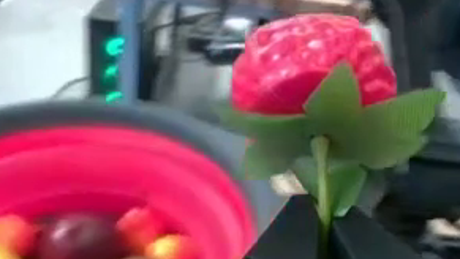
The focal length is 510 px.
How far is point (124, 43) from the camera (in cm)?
146.6
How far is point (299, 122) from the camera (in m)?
0.096
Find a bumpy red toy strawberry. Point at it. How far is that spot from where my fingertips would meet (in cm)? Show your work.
Where the fingertips would meet: pixel (321, 230), depth ≈ 11.0 cm
Bumpy red toy strawberry: pixel (328, 122), depth ≈ 9.6 cm
Ahead = object depth - fingertip depth = 9.6 - 11.0 = -1.4 cm
Right of the fingertips ≈ 0.0 cm
Down from the fingertips ≈ -2.2 cm
Straight-line distance = √(ahead² + right² + down²) = √((-1.4)² + 0.0² + (-2.2)²) = 2.6 cm
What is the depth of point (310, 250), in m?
0.080
